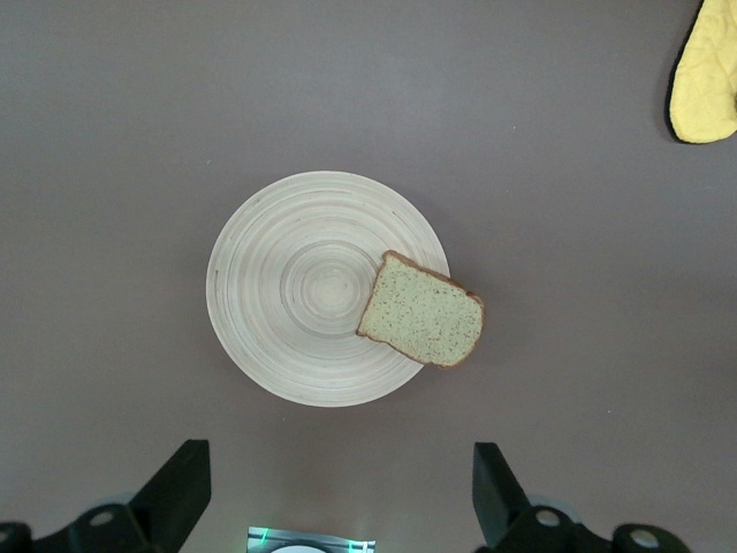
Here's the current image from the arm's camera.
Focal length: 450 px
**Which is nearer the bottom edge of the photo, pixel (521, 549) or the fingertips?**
pixel (521, 549)

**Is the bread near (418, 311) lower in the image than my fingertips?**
no

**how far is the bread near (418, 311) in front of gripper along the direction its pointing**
about 0.376 m

